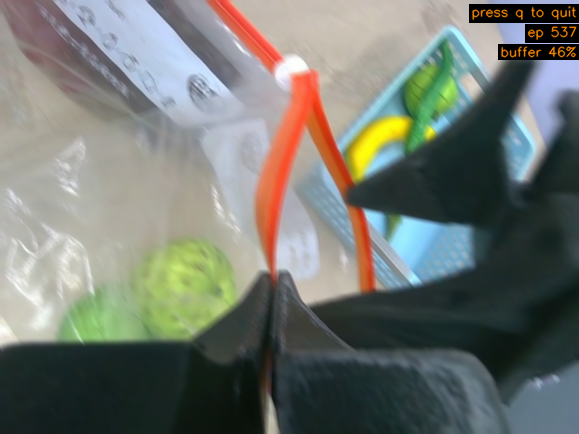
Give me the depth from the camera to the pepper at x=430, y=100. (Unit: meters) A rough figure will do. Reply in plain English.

Around 0.42 metres.

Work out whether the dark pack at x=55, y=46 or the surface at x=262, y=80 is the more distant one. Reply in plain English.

Probably the dark pack at x=55, y=46.

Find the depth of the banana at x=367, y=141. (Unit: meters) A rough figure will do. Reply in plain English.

It's about 0.42 metres away.

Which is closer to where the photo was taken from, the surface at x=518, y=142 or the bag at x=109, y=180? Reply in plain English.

Should be the bag at x=109, y=180.

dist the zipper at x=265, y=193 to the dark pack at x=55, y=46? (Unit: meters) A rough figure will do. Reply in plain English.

About 0.20 metres, straight-line.

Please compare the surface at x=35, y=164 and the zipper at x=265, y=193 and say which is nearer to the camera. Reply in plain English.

It looks like the zipper at x=265, y=193 is nearer.

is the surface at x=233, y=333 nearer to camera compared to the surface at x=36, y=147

Yep

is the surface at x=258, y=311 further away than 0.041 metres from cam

Yep

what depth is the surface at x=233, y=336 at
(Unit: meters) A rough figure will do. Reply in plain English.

About 0.08 metres.

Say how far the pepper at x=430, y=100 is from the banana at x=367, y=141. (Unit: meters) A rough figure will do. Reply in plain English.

Approximately 0.09 metres.

